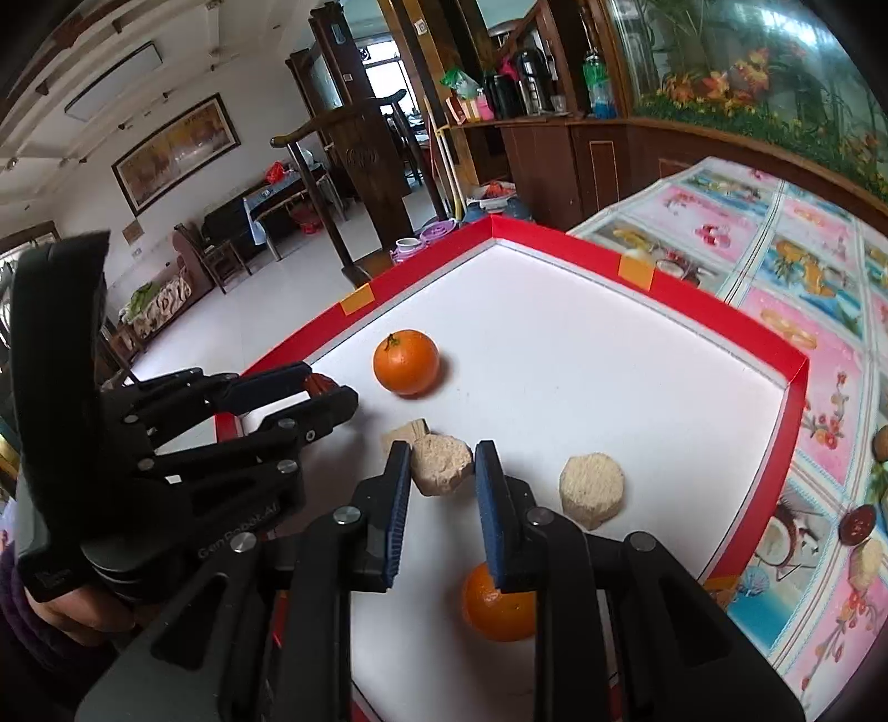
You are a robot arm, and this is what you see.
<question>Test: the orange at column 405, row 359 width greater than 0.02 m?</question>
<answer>Yes.</answer>
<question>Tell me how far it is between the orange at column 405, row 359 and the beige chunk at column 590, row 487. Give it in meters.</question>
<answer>It's about 0.105 m.</answer>
